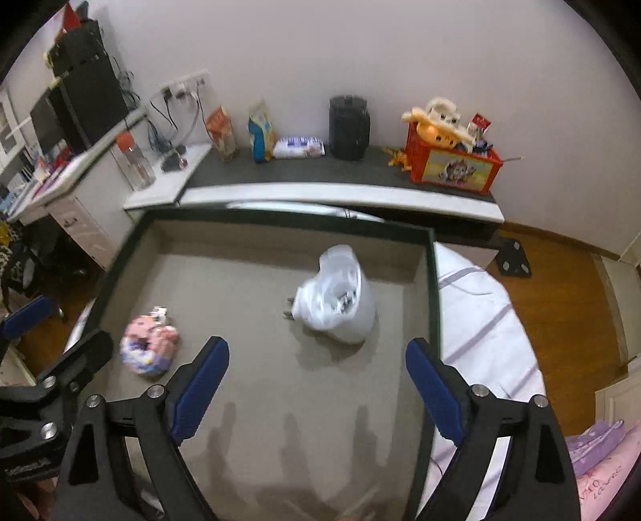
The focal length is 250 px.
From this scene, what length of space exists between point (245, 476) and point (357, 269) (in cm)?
17.9

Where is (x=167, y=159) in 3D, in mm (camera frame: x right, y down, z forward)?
(-629, -489, 829)

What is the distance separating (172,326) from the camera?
0.627 ft

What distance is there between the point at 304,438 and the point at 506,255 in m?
1.40

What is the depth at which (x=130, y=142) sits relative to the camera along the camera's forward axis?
0.63 meters

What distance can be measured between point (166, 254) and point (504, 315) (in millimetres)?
370

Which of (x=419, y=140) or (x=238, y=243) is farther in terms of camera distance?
(x=419, y=140)

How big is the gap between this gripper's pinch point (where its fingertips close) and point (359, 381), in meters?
0.07

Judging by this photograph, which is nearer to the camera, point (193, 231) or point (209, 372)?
point (209, 372)

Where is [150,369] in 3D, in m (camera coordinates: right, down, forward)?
(-0.138, 0.079, 0.163)

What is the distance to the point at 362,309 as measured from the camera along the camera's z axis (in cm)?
15.5

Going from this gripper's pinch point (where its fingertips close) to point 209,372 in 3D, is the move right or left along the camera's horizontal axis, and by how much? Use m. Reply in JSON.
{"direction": "left", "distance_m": 0.044}

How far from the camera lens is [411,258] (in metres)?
0.20

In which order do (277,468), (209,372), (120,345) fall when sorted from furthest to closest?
1. (120,345)
2. (277,468)
3. (209,372)

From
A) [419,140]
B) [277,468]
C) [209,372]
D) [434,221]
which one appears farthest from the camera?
[434,221]

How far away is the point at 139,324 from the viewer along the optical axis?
17.7 cm

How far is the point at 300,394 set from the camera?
17.1 cm

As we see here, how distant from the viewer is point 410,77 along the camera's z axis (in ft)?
2.06

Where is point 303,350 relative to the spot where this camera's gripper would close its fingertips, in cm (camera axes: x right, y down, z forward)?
(-1.1, 2.3, 6.0)

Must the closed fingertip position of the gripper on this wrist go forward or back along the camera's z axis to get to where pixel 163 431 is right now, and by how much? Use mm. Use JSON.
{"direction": "back", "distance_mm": 78}

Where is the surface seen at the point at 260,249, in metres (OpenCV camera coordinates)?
(-0.053, -0.025, 0.230)

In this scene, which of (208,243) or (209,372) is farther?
(208,243)

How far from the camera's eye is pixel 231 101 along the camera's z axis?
76.8 cm

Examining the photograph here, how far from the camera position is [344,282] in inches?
6.40

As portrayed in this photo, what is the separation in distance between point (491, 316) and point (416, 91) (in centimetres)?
88.5

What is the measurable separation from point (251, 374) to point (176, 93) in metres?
1.10

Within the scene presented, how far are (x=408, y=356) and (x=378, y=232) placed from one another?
11.2 cm
